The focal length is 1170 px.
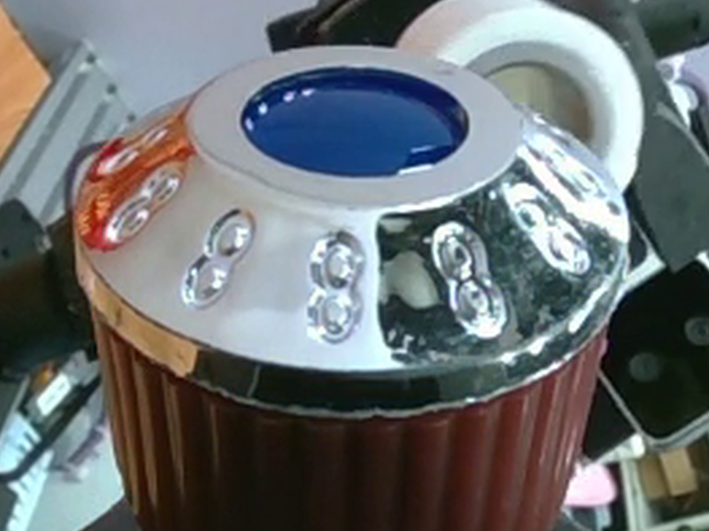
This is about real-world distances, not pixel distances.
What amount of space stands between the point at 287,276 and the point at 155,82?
901 millimetres

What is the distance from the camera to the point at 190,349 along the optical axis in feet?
0.223

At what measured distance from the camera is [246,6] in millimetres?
897

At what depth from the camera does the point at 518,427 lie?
0.073 metres

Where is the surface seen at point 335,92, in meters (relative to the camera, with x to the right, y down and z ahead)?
(-0.001, -0.012, 0.082)

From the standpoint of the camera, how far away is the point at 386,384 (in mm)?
67

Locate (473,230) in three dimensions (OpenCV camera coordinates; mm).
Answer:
(7, -2, 70)

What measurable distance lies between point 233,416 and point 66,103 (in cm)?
83.7

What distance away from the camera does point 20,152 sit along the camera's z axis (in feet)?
2.597

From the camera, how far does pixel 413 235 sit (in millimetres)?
69

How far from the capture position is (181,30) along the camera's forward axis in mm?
914

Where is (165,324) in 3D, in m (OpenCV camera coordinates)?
(-0.011, 0.003, 0.068)

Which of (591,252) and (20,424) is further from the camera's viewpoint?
(20,424)

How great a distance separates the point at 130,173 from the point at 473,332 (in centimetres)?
2.5

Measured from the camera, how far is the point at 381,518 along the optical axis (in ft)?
0.244

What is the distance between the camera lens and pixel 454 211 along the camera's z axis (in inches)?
2.77

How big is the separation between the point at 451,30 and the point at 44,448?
0.580 metres

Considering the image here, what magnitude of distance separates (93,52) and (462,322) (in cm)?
90.3
